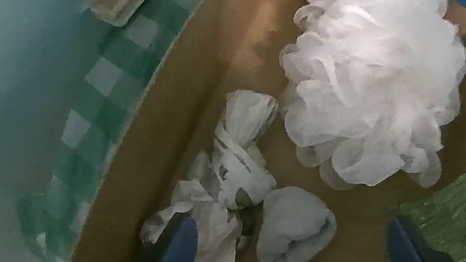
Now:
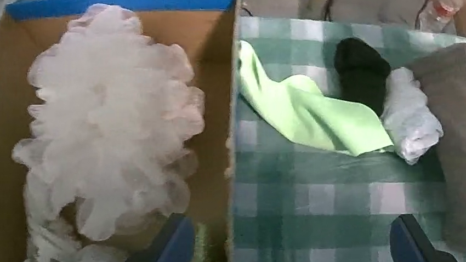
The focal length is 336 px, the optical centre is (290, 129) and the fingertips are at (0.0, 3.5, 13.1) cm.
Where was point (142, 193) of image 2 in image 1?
[421, 154]
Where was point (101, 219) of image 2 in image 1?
[370, 167]
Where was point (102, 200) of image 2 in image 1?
[376, 147]
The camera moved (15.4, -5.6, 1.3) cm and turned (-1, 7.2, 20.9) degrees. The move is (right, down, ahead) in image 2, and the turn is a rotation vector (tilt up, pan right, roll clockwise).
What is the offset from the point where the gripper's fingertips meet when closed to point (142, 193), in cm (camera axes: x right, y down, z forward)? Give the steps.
Match in image 1: (421, 154)
Lens distortion: too large to triangulate
Estimated depth ≈ 20.1 cm
Right of the camera ≈ -9.6 cm
Down from the camera ≈ 4.2 cm
Offset = (right, down, depth) - fingertips = (-9.6, 4.2, 20.1) - (0.0, 3.5, 13.1) = (-9.6, 0.7, 7.0) cm
Between the fingers? no
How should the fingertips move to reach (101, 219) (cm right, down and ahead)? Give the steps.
Match in image 1: (370, 167)
Lens distortion: too large to triangulate
Estimated depth ≈ 19.1 cm
Right of the camera ≈ -12.4 cm
Down from the camera ≈ 6.0 cm
Offset = (right, down, depth) - fingertips = (-12.4, 6.0, 19.1) - (0.0, 3.5, 13.1) = (-12.4, 2.5, 6.0) cm
Between the fingers? no
